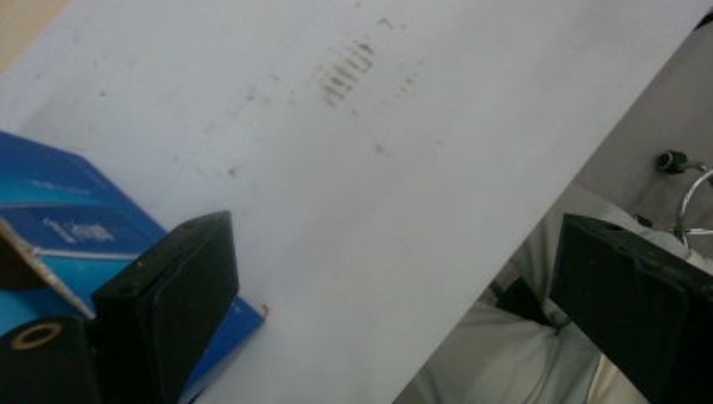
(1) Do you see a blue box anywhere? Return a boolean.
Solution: True
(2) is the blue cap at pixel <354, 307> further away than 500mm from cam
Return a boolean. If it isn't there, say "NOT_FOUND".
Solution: NOT_FOUND
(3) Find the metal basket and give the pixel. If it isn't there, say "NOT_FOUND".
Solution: NOT_FOUND
